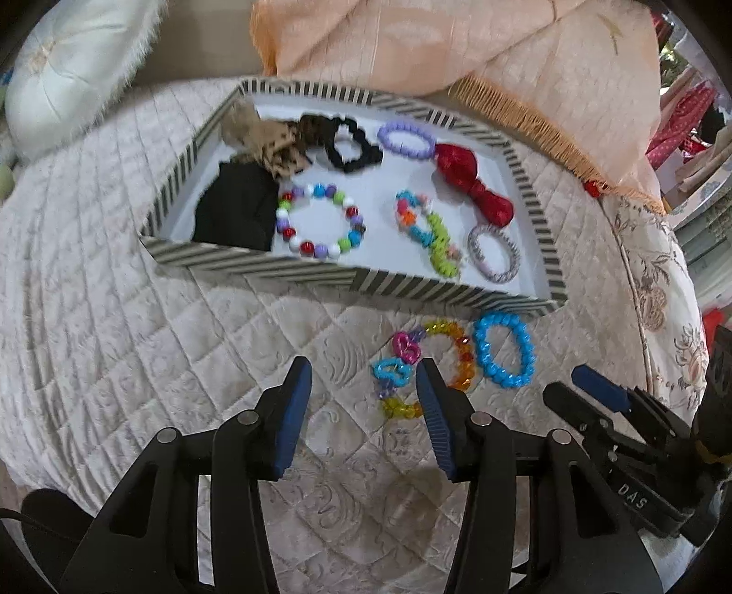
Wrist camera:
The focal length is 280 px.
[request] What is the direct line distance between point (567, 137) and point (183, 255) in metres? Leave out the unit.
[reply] 0.563
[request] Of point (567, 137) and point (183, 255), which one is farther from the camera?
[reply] point (567, 137)
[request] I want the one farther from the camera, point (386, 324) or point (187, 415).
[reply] point (386, 324)
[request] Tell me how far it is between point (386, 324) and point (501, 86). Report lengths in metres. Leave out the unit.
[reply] 0.376
